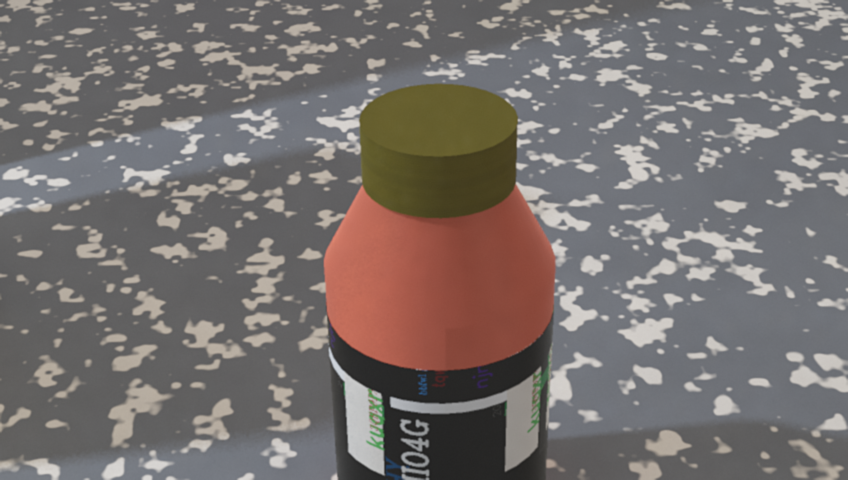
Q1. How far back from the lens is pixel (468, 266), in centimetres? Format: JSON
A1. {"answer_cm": 24.7}

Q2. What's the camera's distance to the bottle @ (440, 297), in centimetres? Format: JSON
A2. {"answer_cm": 24.7}

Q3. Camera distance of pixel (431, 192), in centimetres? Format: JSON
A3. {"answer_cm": 24.1}

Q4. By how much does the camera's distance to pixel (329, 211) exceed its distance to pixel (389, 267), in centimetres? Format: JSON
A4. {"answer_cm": 17.4}

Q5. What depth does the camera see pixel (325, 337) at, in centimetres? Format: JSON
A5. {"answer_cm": 36.5}

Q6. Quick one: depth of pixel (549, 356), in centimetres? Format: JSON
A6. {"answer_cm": 27.1}

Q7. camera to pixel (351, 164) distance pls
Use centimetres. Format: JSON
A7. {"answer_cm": 44.8}

